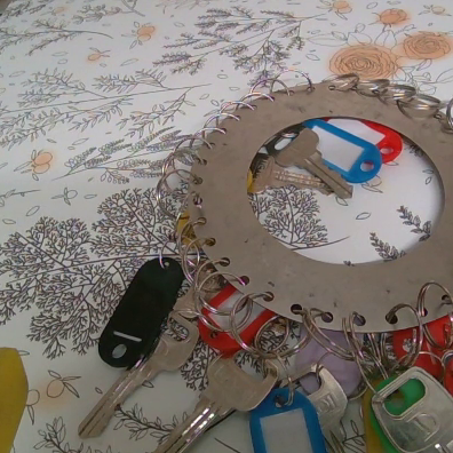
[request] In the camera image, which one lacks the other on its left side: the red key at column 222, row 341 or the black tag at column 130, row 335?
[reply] The black tag.
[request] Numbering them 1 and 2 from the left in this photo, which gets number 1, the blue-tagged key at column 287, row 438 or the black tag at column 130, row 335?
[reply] The black tag.
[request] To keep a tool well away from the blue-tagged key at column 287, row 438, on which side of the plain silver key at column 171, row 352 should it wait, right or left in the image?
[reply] Left.
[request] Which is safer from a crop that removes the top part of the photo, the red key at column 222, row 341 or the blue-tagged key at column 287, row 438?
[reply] The blue-tagged key.
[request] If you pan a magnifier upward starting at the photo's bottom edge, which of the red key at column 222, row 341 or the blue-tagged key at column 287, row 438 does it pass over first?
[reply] The blue-tagged key.
